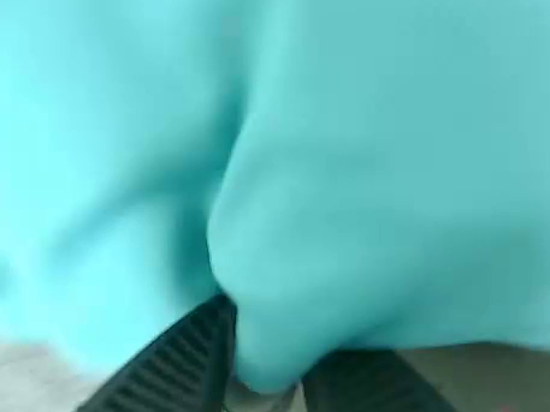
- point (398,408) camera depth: 0.090 metres
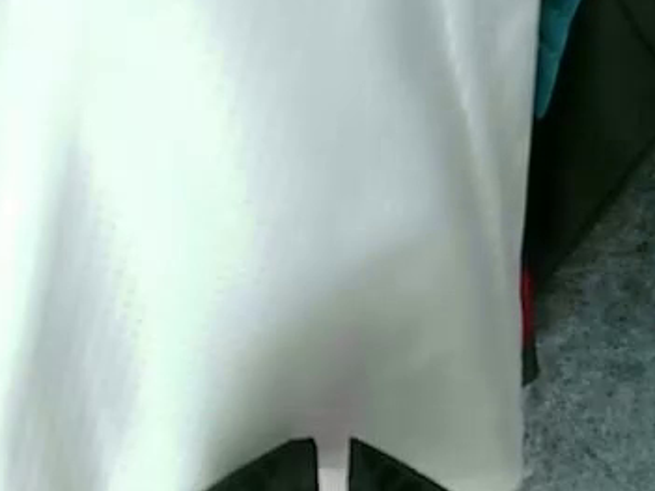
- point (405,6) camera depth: 0.094 metres
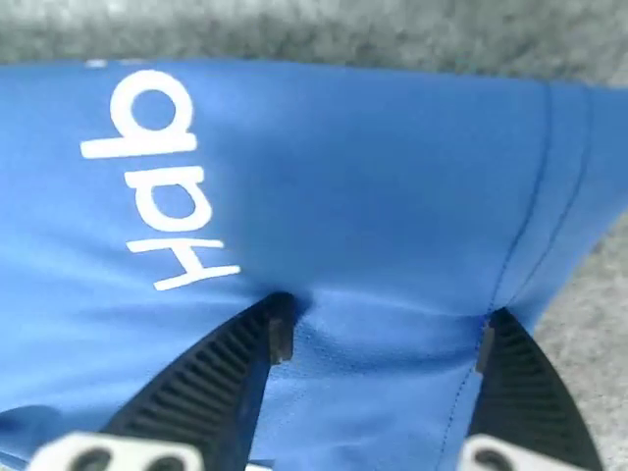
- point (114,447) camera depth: 0.073 metres
